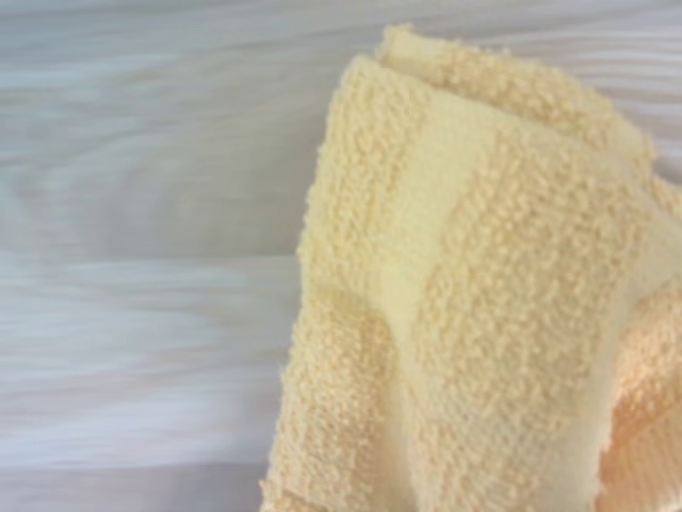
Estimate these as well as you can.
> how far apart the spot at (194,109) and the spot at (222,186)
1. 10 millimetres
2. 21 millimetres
2.
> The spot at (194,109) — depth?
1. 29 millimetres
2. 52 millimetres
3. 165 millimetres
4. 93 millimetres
3.
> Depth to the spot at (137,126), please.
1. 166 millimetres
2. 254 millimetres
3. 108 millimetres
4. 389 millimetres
1.
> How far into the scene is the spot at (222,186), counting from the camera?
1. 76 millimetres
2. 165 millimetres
2.
